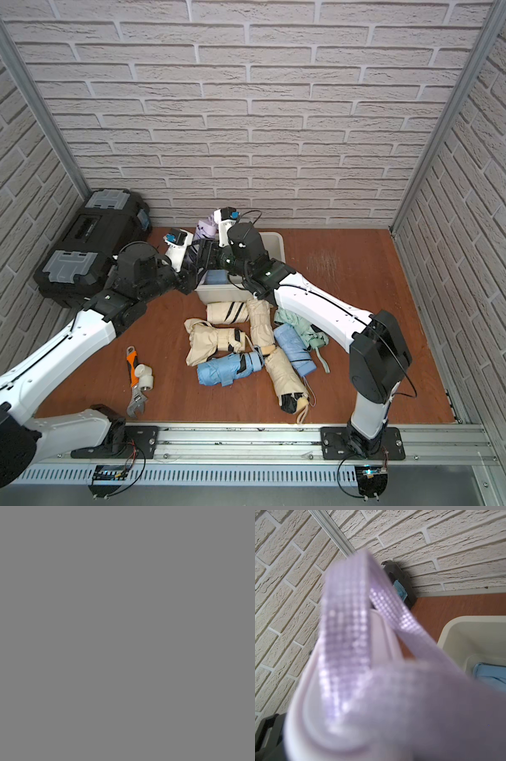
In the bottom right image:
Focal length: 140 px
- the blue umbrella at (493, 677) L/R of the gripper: right
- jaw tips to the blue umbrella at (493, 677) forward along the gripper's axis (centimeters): 14.1
